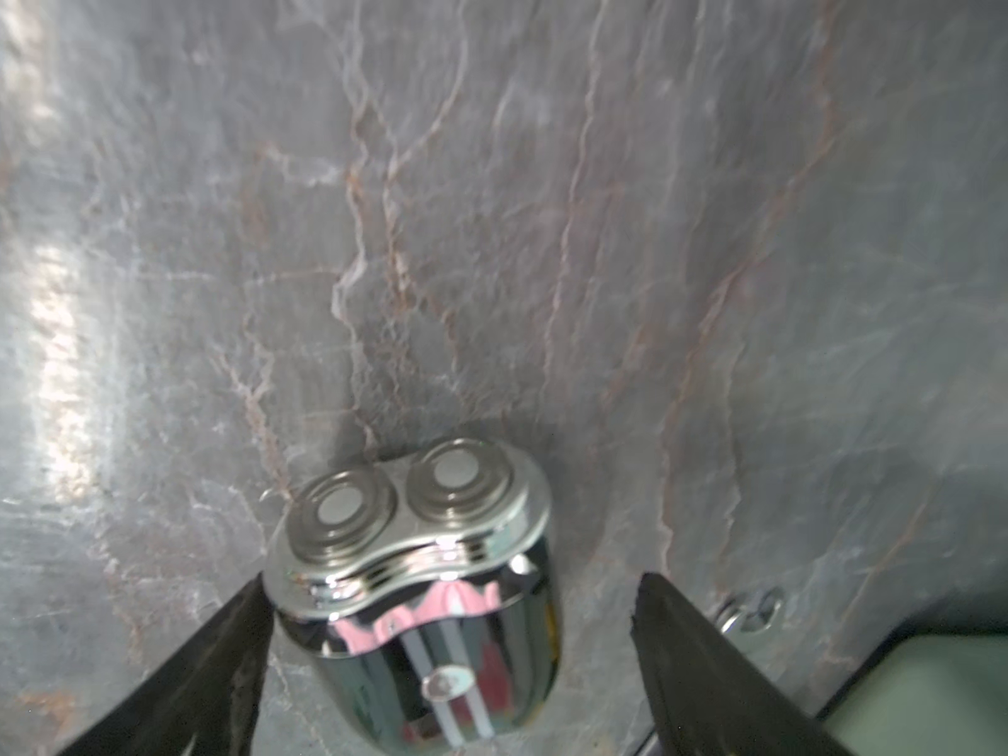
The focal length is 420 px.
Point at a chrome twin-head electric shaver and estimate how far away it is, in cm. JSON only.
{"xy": [414, 589], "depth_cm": 7.4}
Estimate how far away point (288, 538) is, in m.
0.080
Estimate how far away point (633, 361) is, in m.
0.099
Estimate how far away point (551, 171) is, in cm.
7.9
